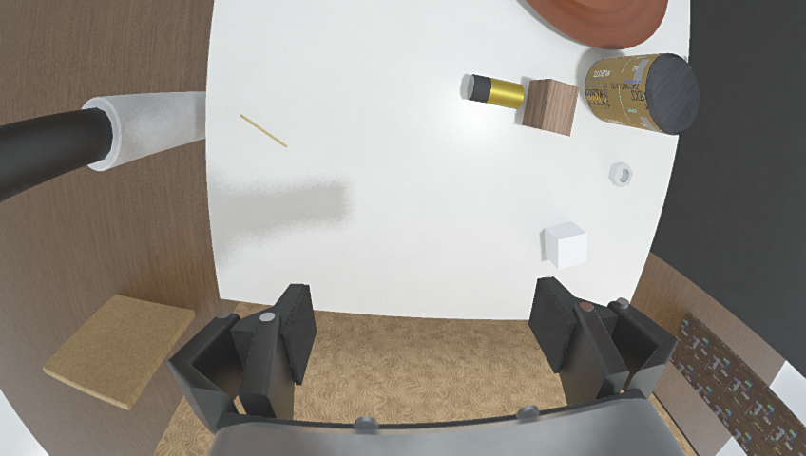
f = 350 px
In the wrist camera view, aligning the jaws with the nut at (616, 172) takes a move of 0.241 metres to the right and 0.008 metres up.
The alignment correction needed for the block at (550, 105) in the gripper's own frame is 0.129 metres to the right and 0.073 metres up.
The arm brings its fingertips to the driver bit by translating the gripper 0.142 metres to the left, 0.047 metres up and 0.230 metres forward.
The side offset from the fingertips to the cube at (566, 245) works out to 0.171 metres to the right.
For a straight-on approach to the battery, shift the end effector 0.082 metres to the right and 0.082 metres up.
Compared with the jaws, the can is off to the right.
